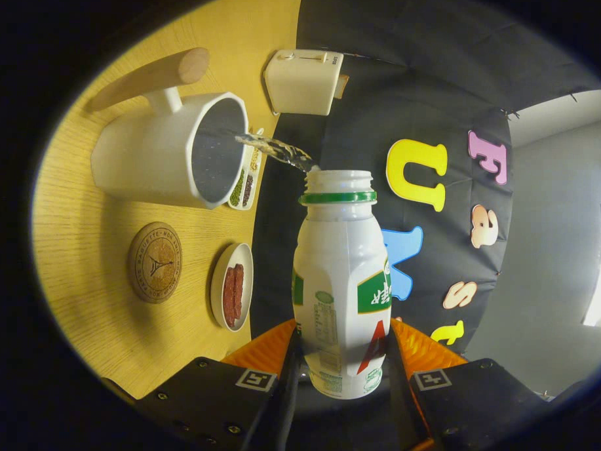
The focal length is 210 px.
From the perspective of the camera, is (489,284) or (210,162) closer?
(210,162)

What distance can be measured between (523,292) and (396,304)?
1.07m

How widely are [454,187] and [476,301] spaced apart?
0.75 m

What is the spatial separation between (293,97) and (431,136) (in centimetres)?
68.9

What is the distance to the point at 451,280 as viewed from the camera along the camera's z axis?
81.6 cm

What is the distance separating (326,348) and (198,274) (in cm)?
30.6

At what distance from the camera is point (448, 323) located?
0.82m

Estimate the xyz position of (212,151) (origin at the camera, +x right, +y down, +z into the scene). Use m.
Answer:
(-0.074, -0.067, 0.155)

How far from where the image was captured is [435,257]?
81.7cm

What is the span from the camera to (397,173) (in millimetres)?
825

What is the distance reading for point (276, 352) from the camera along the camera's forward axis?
3.66 inches

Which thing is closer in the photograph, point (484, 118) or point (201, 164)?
point (201, 164)

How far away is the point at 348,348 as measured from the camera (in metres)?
0.09

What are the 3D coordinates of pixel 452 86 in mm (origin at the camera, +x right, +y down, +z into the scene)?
(840, -1022, 790)

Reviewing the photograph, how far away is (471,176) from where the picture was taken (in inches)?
32.32

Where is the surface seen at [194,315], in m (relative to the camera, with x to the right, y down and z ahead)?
(-0.186, 0.163, 0.297)

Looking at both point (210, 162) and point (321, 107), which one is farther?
point (321, 107)

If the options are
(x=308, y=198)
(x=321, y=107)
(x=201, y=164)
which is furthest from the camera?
(x=321, y=107)

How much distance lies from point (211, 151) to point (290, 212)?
67.3 cm

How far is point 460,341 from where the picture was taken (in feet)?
2.70

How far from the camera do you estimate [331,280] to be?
89 mm

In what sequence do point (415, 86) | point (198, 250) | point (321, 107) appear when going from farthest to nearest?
point (415, 86) > point (321, 107) > point (198, 250)

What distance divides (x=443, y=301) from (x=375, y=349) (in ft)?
3.38
